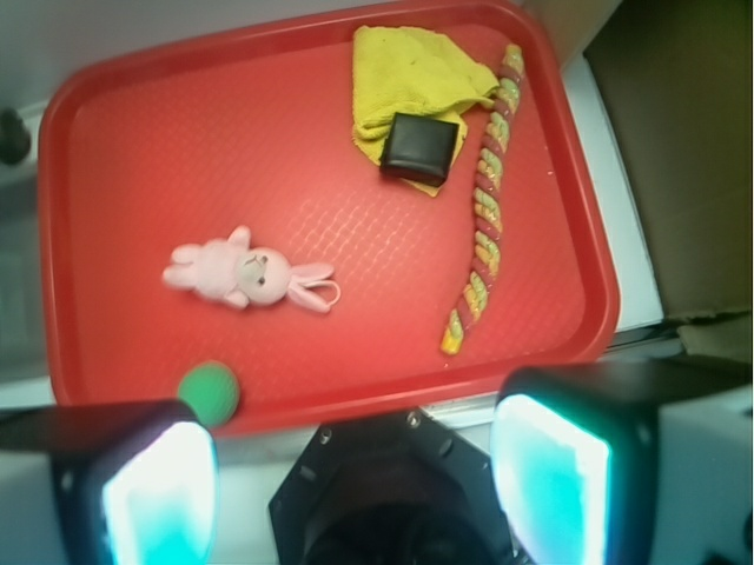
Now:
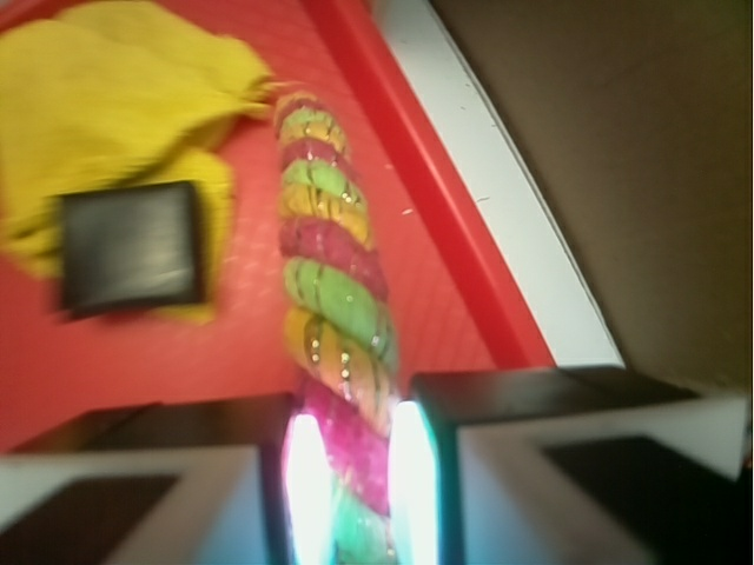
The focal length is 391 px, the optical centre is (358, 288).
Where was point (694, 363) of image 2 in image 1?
[701, 297]
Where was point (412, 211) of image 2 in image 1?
[552, 173]
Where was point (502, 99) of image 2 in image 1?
[619, 129]
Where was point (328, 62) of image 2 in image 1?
[527, 88]
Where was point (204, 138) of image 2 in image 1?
[460, 108]
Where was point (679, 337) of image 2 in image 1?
[694, 280]
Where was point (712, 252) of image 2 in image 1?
[713, 220]
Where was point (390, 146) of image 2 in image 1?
[550, 137]
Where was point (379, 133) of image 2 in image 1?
[546, 130]
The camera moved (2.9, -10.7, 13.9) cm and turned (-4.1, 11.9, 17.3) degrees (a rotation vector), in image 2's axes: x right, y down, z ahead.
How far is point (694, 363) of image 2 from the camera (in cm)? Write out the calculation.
Match in image 1: (701, 297)
Lens distortion: too large to triangulate
Depth by eye: about 15.2 cm
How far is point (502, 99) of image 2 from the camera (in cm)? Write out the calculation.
Match in image 1: (619, 129)
Lens distortion: too large to triangulate
Depth by eye: about 17.0 cm
